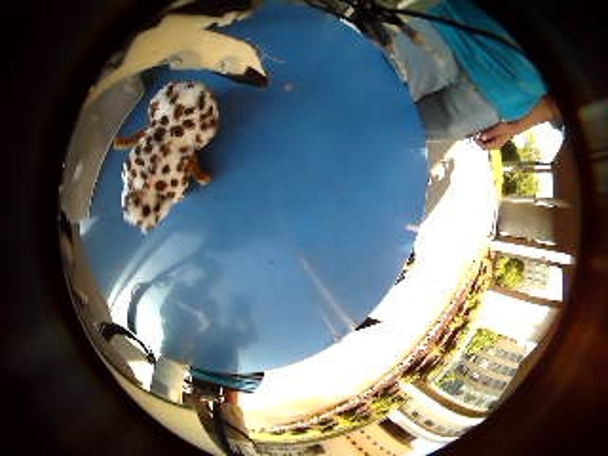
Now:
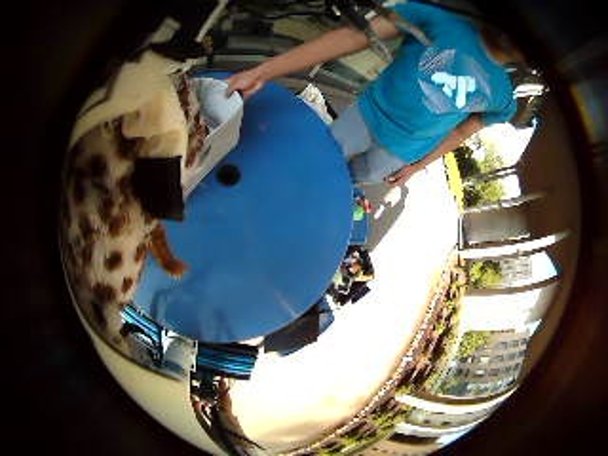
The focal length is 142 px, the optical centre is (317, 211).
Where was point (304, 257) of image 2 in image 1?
[346, 271]
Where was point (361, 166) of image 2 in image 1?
[436, 111]
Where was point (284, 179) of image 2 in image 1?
[307, 108]
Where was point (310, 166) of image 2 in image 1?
[361, 92]
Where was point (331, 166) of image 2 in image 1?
[395, 101]
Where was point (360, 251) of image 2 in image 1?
hidden
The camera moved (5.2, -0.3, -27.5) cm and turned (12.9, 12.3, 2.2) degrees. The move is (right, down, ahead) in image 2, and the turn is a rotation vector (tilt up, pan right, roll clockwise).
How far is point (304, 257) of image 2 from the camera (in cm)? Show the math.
Match in image 1: (346, 271)
Lens distortion: small
With the camera's turn undone = (346, 271) rotated by (-12.9, -12.3, -2.2) degrees = (320, 311)
Shift in y = 311 - 257 = 54 px
Pixels from centre = 311 - 211 = 100 px
Depth = (focal length * move down - pixels from centre * move ahead) / shift = (142 * (-0.3) - 100 * (-27.5)) / 54 = (-42.6 - (-2750)) / 54 = 2707.4 / 54 = 50.1 cm
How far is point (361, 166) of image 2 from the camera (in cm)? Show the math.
Match in image 1: (436, 111)
Lens distortion: too large to triangulate
Depth: about 71.2 cm
